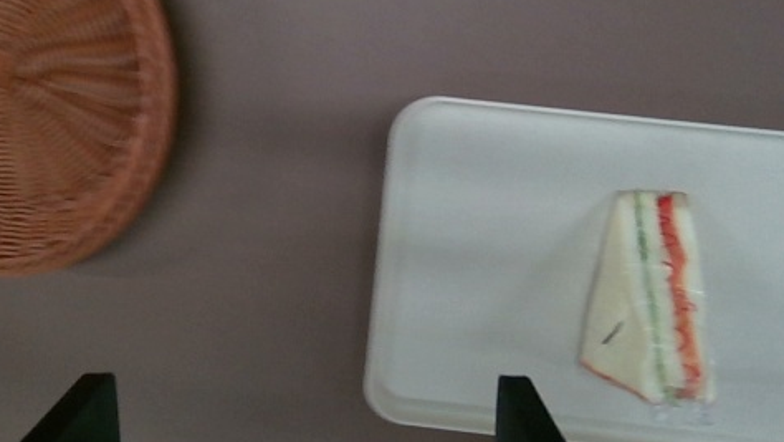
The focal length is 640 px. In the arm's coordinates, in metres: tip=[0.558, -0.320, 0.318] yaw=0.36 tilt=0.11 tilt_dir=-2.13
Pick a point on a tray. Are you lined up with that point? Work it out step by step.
Tray: at (500, 191)
Where the gripper would land: (379, 147)
Error right in the picture ≈ 0.088 m
Error up in the picture ≈ -0.032 m
Picture right, in the arm's axes = (cos(yaw), sin(yaw)) = (cos(0.36), sin(0.36)) = (0.936, 0.352)
Picture up, in the arm's axes = (-sin(yaw), cos(yaw)) = (-0.352, 0.936)
Move = error right * picture right + error up * picture up = 0.088 * (0.936, 0.352) + (-0.032) * (-0.352, 0.936) = (0.094, 0.001) m
New position = tip + move = (0.558, -0.320) + (0.094, 0.001) = (0.652, -0.319) m
Distance to move = sqrt(0.094^2 + 0.001^2) = 0.094 m
Lined up (within 0.02 m)? 0.094 >= 0.02, so no
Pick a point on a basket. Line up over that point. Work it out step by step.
Basket: at (0, 68)
Where the gripper would land: (379, 147)
Error right in the picture ≈ -0.274 m
Error up in the picture ≈ 0.059 m
Picture right, in the arm's axes = (cos(yaw), sin(yaw)) = (cos(0.36), sin(0.36)) = (0.936, 0.352)
Picture up, in the arm's axes = (-sin(yaw), cos(yaw)) = (-0.352, 0.936)
Move = error right * picture right + error up * picture up = -0.274 * (0.936, 0.352) + 0.059 * (-0.352, 0.936) = (-0.277, -0.041) m
New position = tip + move = (0.558, -0.320) + (-0.277, -0.041) = (0.281, -0.361) m
Distance to move = sqrt((-0.277)^2 + (-0.041)^2) = 0.280 m
Lined up before the move (within 0.02 m)? 0.280 >= 0.02, so no
